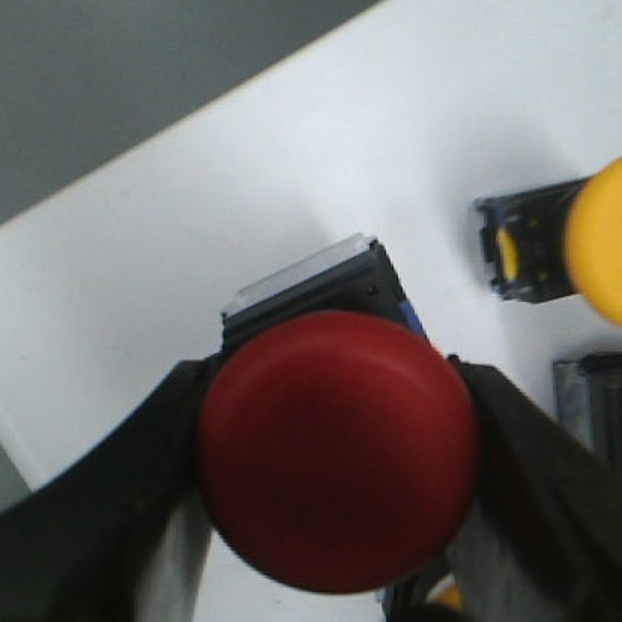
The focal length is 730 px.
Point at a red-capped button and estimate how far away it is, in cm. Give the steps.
Position in the image: (341, 442)
Endpoints: (338, 313), (338, 592)
Span in the image = 592 - 313 = 279 px
True span ≈ 3.7 cm
Depth = focal length × true span / span in the image = 730 × 3.7 / 279 = 9.7 cm
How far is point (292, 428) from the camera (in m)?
0.10
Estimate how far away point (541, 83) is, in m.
0.22
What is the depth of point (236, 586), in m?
0.22
